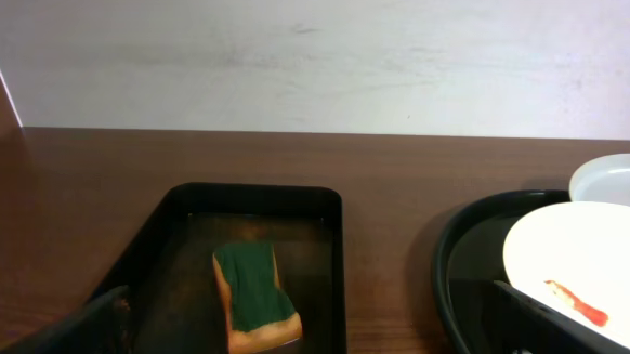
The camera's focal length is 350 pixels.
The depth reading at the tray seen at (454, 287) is 31.6 centimetres.
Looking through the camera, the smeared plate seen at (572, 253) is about 34.3 centimetres away.
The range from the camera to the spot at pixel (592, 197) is 41.3 centimetres.
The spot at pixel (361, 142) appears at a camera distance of 60.1 centimetres.
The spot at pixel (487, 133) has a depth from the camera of 63.0 centimetres.
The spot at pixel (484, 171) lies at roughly 51.6 centimetres from the camera.
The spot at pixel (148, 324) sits 27.8 centimetres from the camera.
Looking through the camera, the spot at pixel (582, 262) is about 33.6 centimetres away.
